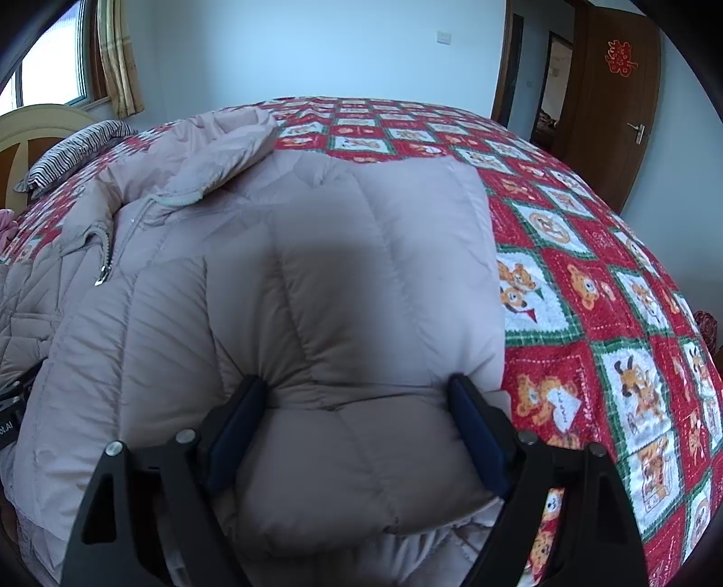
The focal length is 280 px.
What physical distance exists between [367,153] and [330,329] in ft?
0.98

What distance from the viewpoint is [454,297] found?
0.12 meters

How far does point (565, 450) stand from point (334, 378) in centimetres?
9.1

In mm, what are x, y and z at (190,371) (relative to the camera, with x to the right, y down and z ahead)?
(-73, 28, 107)

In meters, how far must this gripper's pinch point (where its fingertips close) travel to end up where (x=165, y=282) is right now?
0.12

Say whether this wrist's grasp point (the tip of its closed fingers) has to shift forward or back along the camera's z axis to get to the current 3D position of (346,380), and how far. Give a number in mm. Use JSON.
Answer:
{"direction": "back", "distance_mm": 21}

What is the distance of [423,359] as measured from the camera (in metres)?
0.11

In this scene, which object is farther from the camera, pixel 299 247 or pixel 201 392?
pixel 299 247

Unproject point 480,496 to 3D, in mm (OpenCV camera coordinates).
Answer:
(42, 62, 69)

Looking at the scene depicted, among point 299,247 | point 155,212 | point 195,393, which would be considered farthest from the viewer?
point 155,212

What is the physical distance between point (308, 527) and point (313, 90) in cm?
190.5

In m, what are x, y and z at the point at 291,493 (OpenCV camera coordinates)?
(-0.021, 0.061, 0.075)

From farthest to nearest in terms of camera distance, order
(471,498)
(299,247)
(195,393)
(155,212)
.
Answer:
(155,212), (299,247), (195,393), (471,498)

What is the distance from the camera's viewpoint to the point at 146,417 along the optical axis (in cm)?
8.8

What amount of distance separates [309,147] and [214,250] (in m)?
0.27

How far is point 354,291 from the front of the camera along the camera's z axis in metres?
0.12

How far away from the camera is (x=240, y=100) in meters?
1.30

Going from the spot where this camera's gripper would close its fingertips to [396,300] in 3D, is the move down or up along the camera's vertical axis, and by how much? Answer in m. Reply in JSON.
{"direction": "up", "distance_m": 0.040}

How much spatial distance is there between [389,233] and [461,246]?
0.04 m

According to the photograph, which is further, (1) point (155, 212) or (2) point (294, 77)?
(2) point (294, 77)

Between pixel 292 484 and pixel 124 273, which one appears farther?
pixel 124 273

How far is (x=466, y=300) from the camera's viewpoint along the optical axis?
11.5 cm

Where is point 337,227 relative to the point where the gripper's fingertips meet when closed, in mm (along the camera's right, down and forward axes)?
(-9, -76, 2)

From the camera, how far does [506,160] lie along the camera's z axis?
369 millimetres

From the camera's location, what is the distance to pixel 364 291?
117 millimetres

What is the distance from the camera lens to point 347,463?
0.09 m

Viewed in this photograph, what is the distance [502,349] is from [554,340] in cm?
6.1
